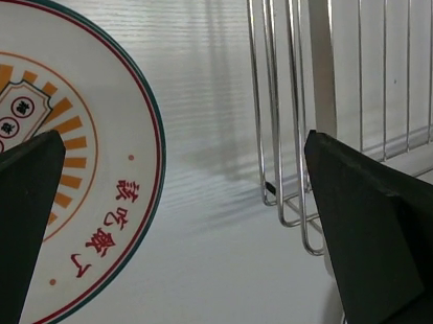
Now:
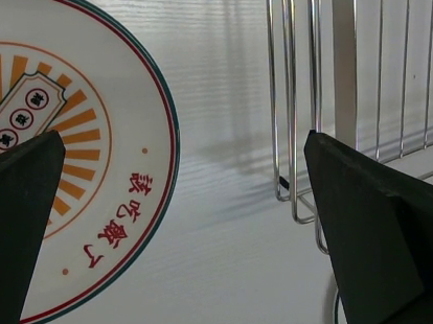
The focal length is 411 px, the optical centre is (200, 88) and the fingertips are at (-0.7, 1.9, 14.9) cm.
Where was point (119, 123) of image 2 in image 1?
[105, 130]
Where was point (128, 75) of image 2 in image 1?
[113, 83]
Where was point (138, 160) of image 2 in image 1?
[125, 167]
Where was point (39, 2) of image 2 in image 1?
[23, 11]
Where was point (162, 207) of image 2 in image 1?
[149, 214]
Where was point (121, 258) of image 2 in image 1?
[109, 267]
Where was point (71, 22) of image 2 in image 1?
[56, 30]
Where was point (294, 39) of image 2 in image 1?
[275, 46]
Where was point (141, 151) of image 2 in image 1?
[128, 157]
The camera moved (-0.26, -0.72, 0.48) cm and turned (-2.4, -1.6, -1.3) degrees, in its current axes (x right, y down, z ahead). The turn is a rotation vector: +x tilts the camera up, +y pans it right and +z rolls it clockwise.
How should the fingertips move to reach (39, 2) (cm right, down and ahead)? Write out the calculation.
Same point in image 1: (23, 11)
Lens distortion: small
Corrected for the turn = (23, 11) rotated by (2.4, 1.6, 1.3) degrees = (37, -10)
Disparity in y = -10 - 2 = -12 px
Pixels from centre = -10 - 88 = -98 px
Depth = (focal length * move down - pixels from centre * move ahead) / disparity = (411 * (-0.72) - (-98) * 0.48) / (-12) = (-295.92 - (-47.04)) / (-12) = -248.88 / (-12) = 20.7 cm
Right of the camera = (x - centre x) * depth / focal length = (39 - 200) * 20.7 / 411 = -8.1 cm
Down from the camera = (y - centre y) * depth / focal length = (2 - 88) * 20.7 / 411 = -4.3 cm
Offset = (right, down, depth) - fingertips = (-8.1, -4.3, 20.7) - (-0.7, 1.9, 14.9) = (-7.4, -6.2, 5.8) cm
Between the fingers? no
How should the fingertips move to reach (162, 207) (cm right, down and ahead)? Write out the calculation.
Same point in image 1: (149, 214)
Lens distortion: small
Corrected for the turn = (149, 214) rotated by (2.4, 1.6, 1.3) degrees = (159, 194)
Disparity in y = 194 - 207 = -13 px
Pixels from centre = 194 - 88 = 106 px
Depth = (focal length * move down - pixels from centre * move ahead) / disparity = (411 * (-0.72) - 106 * 0.48) / (-13) = (-295.92 - 50.88) / (-13) = -346.8 / (-13) = 26.7 cm
Right of the camera = (x - centre x) * depth / focal length = (162 - 200) * 26.7 / 411 = -2.5 cm
Down from the camera = (y - centre y) * depth / focal length = (207 - 88) * 26.7 / 411 = 7.7 cm
Offset = (right, down, depth) - fingertips = (-2.5, 7.7, 26.7) - (-0.7, 1.9, 14.9) = (-1.8, 5.8, 11.8) cm
Between the fingers? no
